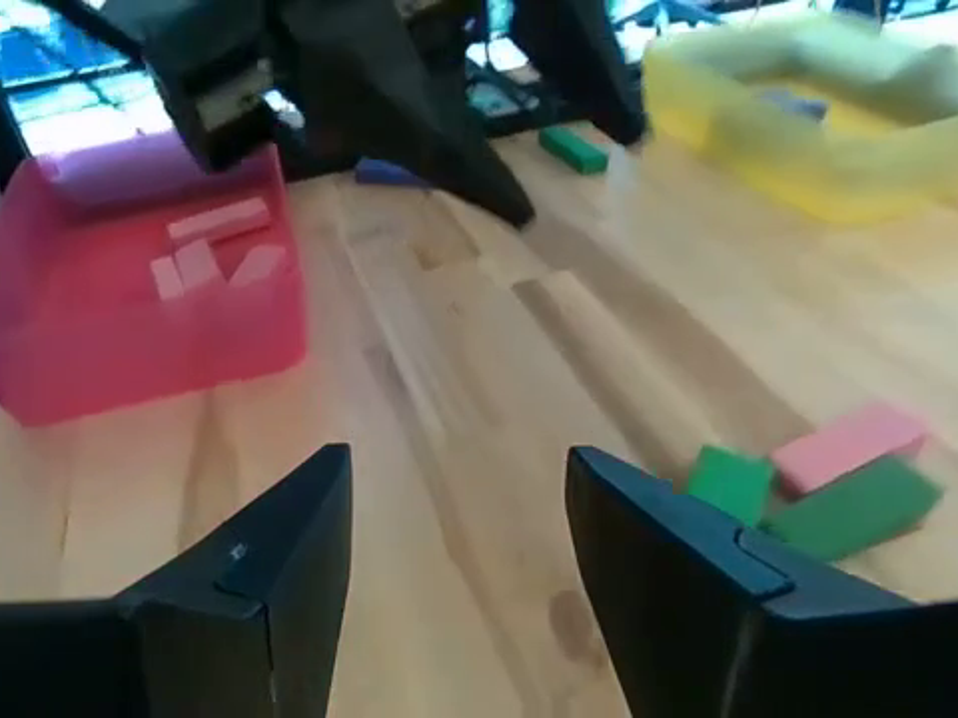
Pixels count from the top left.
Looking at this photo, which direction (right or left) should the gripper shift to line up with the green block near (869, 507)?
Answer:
right
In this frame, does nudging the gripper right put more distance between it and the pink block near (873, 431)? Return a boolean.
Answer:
false
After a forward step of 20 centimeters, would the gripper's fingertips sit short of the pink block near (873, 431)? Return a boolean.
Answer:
false
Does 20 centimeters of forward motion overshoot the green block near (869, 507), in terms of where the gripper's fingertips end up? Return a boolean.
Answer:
true
